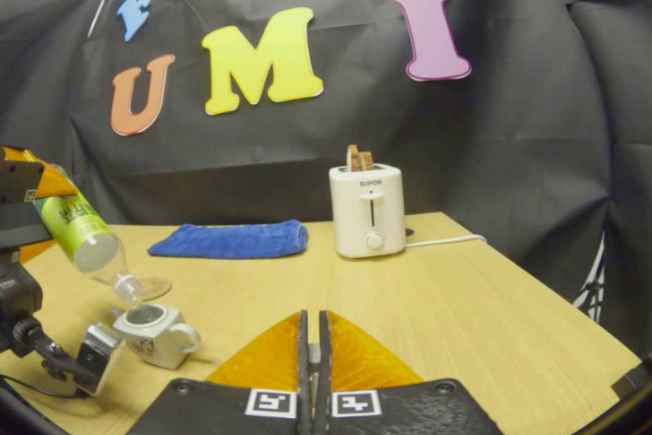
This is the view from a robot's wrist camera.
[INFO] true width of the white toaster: 0.120 metres
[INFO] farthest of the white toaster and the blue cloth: the blue cloth
